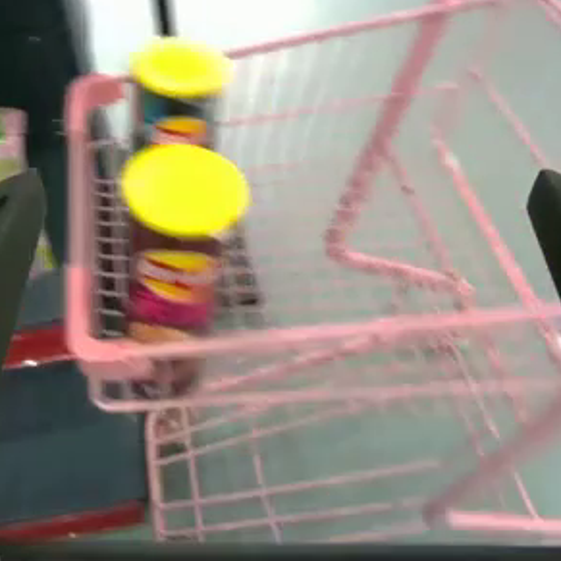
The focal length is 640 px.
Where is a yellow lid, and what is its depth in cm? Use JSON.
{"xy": [184, 184], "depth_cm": 35.8}
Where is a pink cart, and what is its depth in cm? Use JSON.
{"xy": [359, 427], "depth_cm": 104.7}
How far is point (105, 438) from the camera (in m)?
0.993
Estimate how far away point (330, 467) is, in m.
1.008
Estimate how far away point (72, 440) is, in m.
0.992
